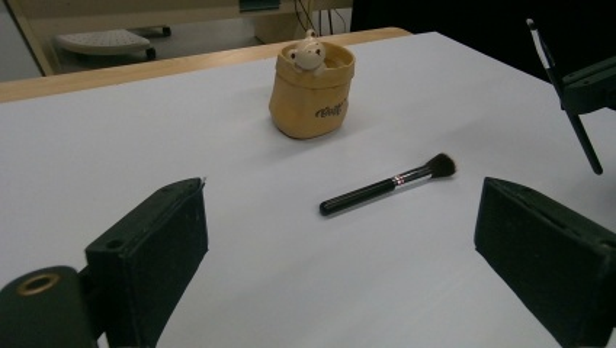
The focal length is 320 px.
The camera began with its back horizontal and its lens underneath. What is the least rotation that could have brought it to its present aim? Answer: around 47 degrees
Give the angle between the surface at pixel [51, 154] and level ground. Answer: around 0 degrees
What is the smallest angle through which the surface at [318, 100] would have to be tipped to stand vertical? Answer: around 7 degrees
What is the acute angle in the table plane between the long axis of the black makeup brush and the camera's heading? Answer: around 60 degrees
